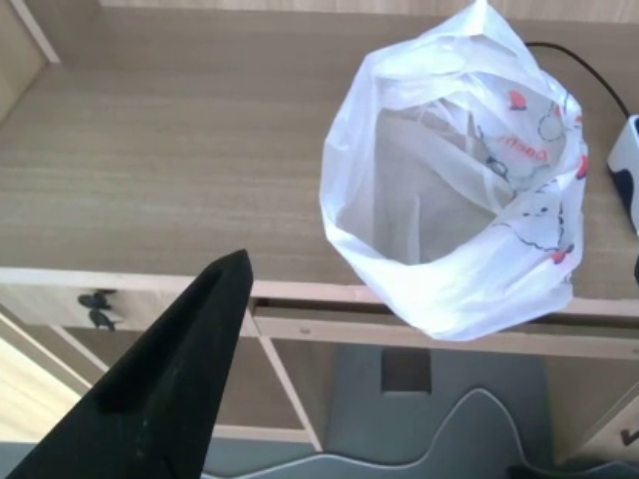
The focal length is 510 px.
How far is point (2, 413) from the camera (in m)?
0.889
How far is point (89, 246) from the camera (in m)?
0.492
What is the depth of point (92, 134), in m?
0.582
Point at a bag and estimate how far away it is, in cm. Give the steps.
Location: (458, 161)
Endpoints: (360, 68), (568, 301)
Apparent size = sqrt((568 - 360)^2 + (301 - 68)^2) = 312 px
True size: about 30.0 cm
Depth = focal length * true size / apparent size = 510 * 30.0 / 312 = 49.0 cm
